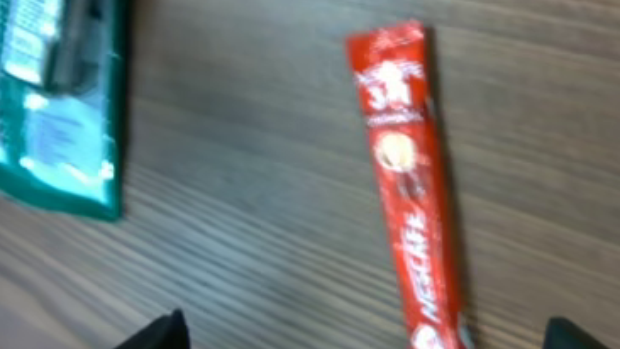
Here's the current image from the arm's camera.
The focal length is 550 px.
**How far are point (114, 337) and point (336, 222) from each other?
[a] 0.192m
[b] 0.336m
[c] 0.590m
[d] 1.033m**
[a] 0.192m

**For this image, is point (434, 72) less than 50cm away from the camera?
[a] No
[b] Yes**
[b] Yes

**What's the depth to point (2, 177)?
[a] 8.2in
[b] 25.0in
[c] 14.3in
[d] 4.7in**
[c] 14.3in

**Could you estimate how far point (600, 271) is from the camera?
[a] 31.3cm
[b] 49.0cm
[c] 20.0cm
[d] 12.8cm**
[c] 20.0cm

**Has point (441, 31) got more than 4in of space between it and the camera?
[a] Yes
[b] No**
[a] Yes

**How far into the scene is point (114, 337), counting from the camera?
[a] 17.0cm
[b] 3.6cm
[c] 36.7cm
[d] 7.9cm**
[c] 36.7cm

